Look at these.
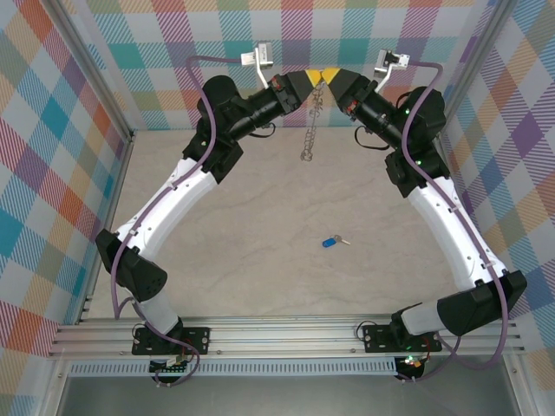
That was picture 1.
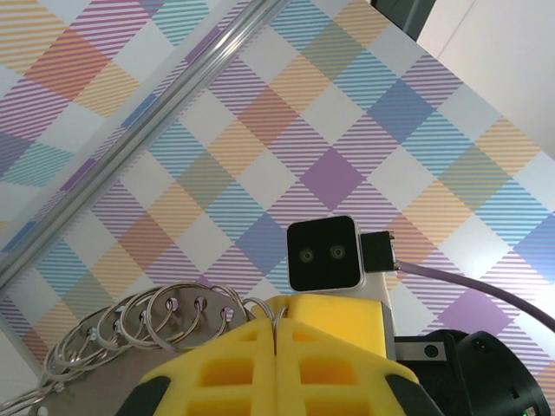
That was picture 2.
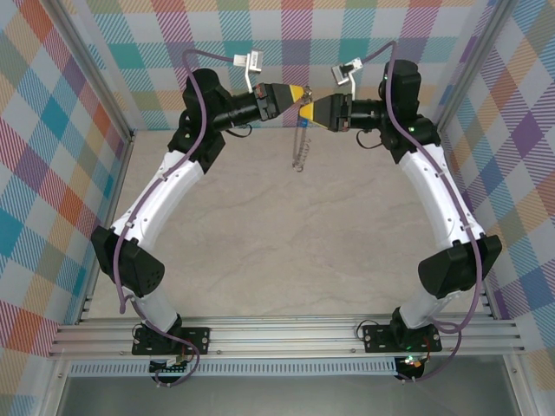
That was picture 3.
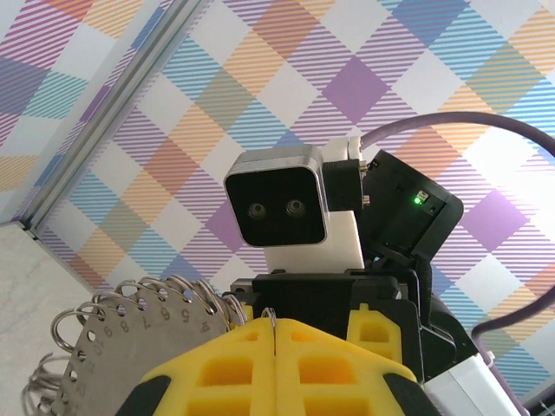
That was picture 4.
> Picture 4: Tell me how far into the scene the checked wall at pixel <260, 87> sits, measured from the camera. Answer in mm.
Depth: 647 mm.
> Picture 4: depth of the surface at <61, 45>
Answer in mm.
494 mm from the camera.
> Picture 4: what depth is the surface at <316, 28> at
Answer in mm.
It's about 612 mm away.
